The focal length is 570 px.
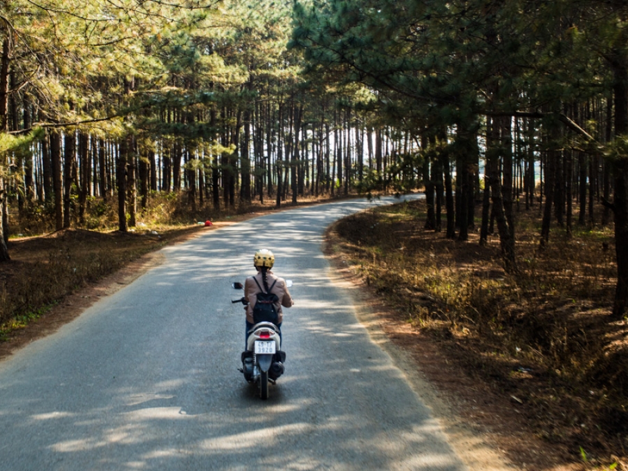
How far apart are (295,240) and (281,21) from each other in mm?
19020

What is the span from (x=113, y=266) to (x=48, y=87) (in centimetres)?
502

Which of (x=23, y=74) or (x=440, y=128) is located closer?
(x=440, y=128)

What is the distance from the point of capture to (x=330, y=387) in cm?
622

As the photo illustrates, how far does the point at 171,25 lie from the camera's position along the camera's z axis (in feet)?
35.1

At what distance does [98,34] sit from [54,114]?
189 inches

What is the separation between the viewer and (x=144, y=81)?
2329 cm

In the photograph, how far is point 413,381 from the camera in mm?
6589

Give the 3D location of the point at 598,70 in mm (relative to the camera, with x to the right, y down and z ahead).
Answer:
(5446, -3163, 11346)

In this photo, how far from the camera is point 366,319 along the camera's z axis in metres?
9.87

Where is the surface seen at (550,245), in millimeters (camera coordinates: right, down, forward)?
(8952, 394, 22288)

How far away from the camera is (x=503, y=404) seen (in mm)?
5928

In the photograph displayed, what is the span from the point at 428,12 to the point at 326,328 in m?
6.02

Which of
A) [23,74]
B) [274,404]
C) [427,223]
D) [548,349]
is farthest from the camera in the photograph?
[427,223]

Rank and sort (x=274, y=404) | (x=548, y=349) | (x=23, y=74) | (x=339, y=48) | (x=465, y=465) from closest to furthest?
(x=465, y=465) → (x=274, y=404) → (x=548, y=349) → (x=339, y=48) → (x=23, y=74)

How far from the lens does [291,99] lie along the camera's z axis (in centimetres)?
4486

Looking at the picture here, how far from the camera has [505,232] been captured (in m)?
16.9

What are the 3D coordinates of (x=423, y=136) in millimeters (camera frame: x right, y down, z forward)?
(2237, -2032, 11877)

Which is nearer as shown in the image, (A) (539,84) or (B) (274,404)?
(B) (274,404)

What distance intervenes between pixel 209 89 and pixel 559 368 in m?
26.4

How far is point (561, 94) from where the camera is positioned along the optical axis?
10.1m

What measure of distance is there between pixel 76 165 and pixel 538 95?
106 feet

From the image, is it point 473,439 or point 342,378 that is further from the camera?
point 342,378
